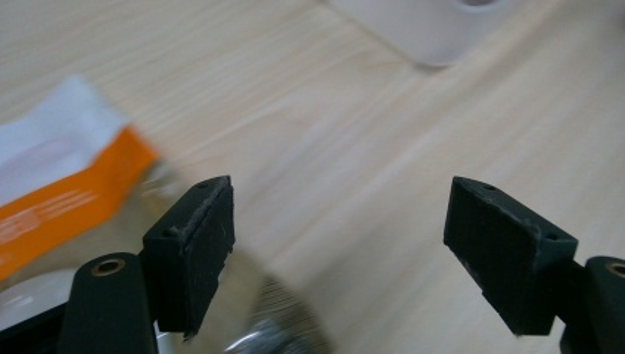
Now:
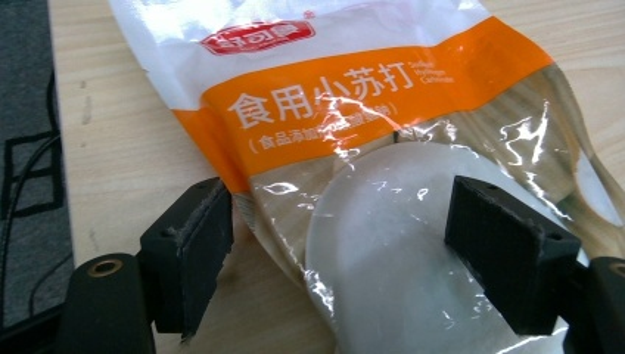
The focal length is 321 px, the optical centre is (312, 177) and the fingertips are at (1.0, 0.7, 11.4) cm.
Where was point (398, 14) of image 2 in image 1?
[56, 148]
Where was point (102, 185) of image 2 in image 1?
out of view
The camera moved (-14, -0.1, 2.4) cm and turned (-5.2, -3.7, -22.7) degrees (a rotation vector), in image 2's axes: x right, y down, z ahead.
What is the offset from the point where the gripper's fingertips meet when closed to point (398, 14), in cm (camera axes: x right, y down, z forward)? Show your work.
Same point in image 1: (56, 148)
Lens distortion: small
Corrected for the turn = (56, 148) rotated by (5.2, 3.7, 22.7) degrees = (117, 30)
Disparity in x = 117 - 398 = -281 px
Pixels from centre = 117 - 312 = -195 px
Depth = (focal length · move right - pixels from centre · move ahead) / disparity = (321 · (-14) - (-195) · 2.4) / (-281) = (-4494 - (-468)) / (-281) = -4026 / (-281) = 14.3 cm
Right of the camera = (x - centre x) · depth / focal length = (398 - 312) · 14.3 / 321 = 3.8 cm
Down from the camera = (y - centre y) · depth / focal length = (14 - 177) · 14.3 / 321 = -7.3 cm
From the fingertips = (right, down, depth) - fingertips = (3.8, -7.3, 14.3) - (1.0, 0.7, 11.4) = (2.8, -8.0, 2.9) cm
Is that point where the fingertips would close? no
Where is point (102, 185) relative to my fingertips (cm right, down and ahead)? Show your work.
Same point in image 1: out of view, so can't triangulate
Estimated depth ≈ 12.1 cm
Right of the camera = (x - centre x) · depth / focal length = (102 - 312) · 12.1 / 321 = -7.9 cm
Down from the camera = (y - centre y) · depth / focal length = (185 - 177) · 12.1 / 321 = 0.3 cm
From the fingertips = (right, down, depth) - fingertips = (-7.9, 0.3, 12.1) - (1.0, 0.7, 11.4) = (-8.9, -0.4, 0.7) cm
Is that point where the fingertips would close? no
